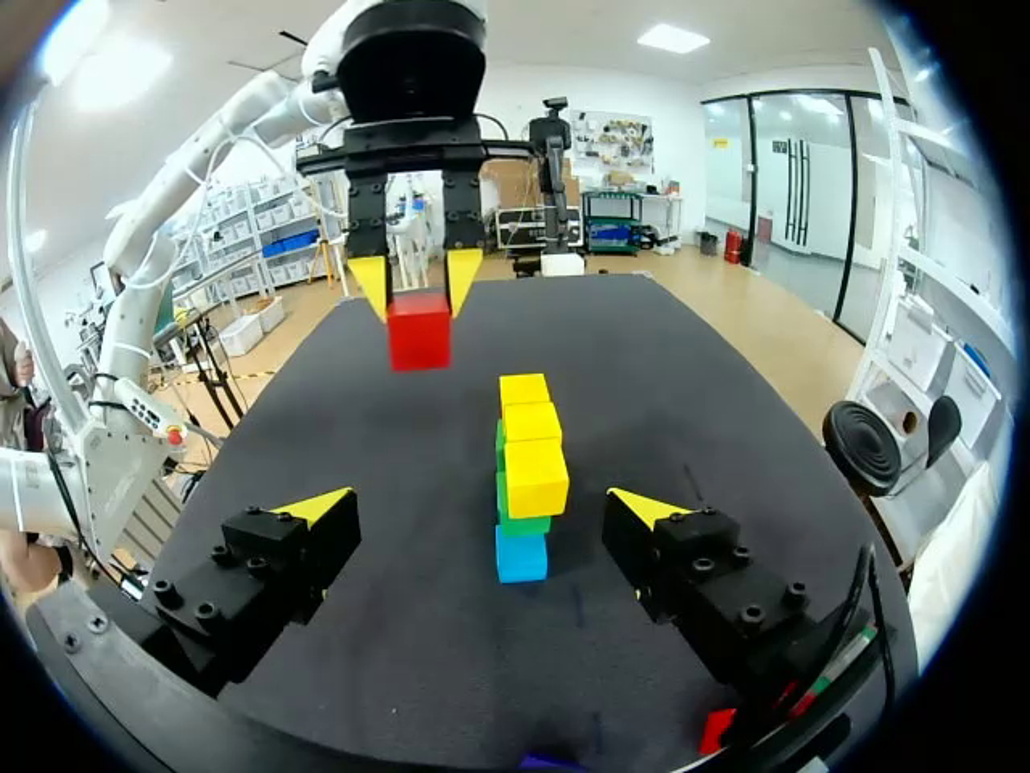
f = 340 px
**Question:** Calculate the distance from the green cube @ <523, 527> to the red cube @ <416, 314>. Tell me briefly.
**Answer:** My estimate is 5.2 inches.

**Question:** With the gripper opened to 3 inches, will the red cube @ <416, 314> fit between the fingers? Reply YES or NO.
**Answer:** YES

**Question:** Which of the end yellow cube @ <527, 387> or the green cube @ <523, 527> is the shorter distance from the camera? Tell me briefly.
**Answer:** Pretty sure it's the green cube.

